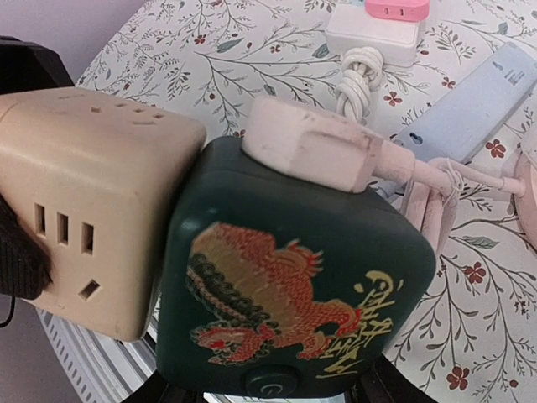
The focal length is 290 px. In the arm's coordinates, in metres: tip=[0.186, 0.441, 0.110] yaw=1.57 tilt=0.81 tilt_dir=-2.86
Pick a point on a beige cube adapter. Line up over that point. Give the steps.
Beige cube adapter: at (96, 164)
Going straight down, the gripper lands at: (273, 348)
Offset right in the image ≈ -0.013 m
Offset up in the image ≈ 0.041 m
Image right, in the arm's axes = (cos(yaw), sin(yaw)) = (cos(1.57), sin(1.57)) = (0.001, 1.000)
Image up, in the arm's axes = (-sin(yaw), cos(yaw)) = (-1.000, 0.001)
Move = offset right × image right + offset up × image up = -0.013 × (0.001, 1.000) + 0.041 × (-1.000, 0.001) = (-0.041, -0.013) m
Target = tip + move = (0.186, 0.441) + (-0.041, -0.013) = (0.145, 0.428) m
Distance to move = √((-0.041)² + (-0.013)²) = 0.043 m
Lined up before moving (within 0.02 m)? 0.043 ≥ 0.02, so no
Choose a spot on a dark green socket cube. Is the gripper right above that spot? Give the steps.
Dark green socket cube: at (294, 277)
Going straight down, the gripper lands at: (273, 348)
Offset right in the image ≈ 0.020 m
Offset up in the image ≈ 0.022 m
Image right, in the arm's axes = (cos(yaw), sin(yaw)) = (cos(1.57), sin(1.57)) = (0.001, 1.000)
Image up, in the arm's axes = (-sin(yaw), cos(yaw)) = (-1.000, 0.001)
Move = offset right × image right + offset up × image up = 0.020 × (0.001, 1.000) + 0.022 × (-1.000, 0.001) = (-0.022, 0.020) m
Target = tip + move = (0.186, 0.441) + (-0.022, 0.020) = (0.164, 0.461) m
Distance to move = √((-0.022)² + 0.020²) = 0.030 m
Lined up (within 0.02 m)? 0.030 ≥ 0.02, so no
